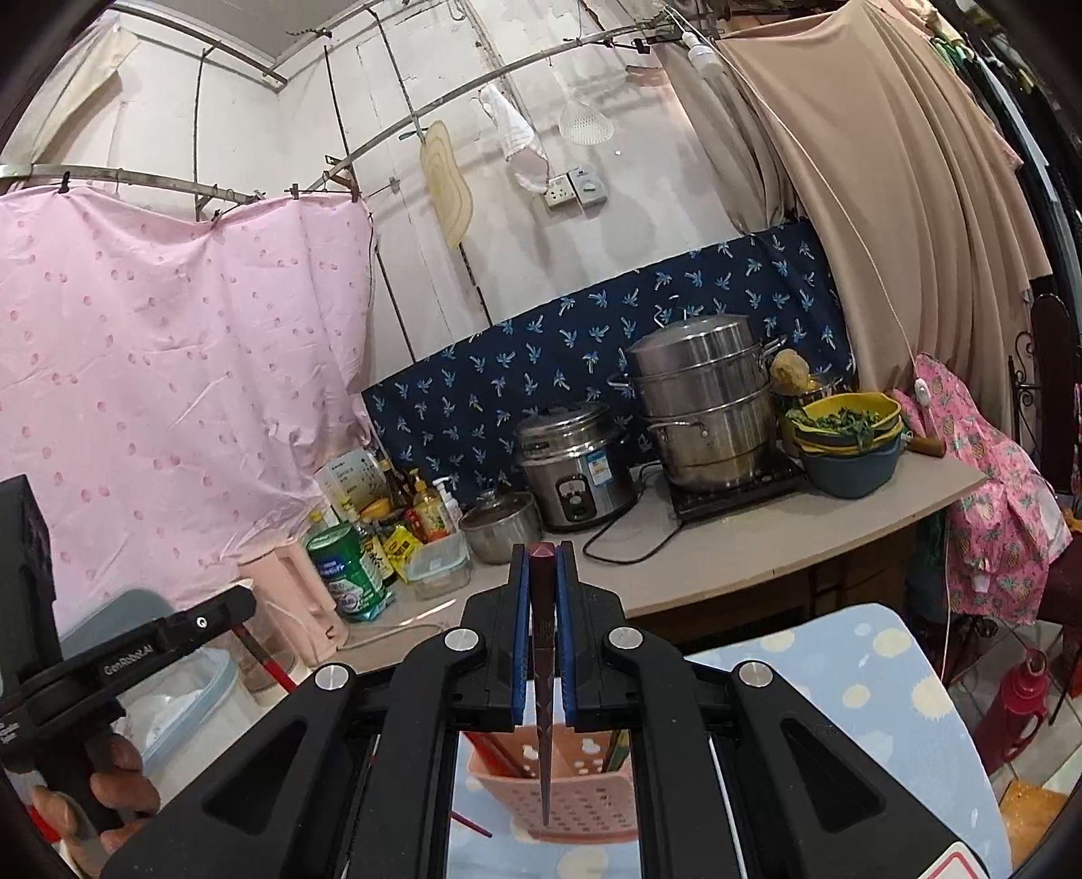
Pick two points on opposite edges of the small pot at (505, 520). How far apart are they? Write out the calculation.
Physical span ~ 18.1 cm
Edges: (471, 547), (534, 500)
Span in the image = sqrt((534 - 471)**2 + (547 - 500)**2) = 79 px
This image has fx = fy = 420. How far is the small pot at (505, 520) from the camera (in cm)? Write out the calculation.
Depth = focal length * physical span / span in the image = 420 * 18.1 / 79 = 96.2 cm
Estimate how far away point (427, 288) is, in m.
1.227
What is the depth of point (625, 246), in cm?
110.2
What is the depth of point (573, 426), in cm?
89.8
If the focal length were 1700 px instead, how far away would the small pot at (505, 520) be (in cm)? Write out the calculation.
Depth = focal length * physical span / span in the image = 1700 * 18.1 / 79 = 389.5 cm
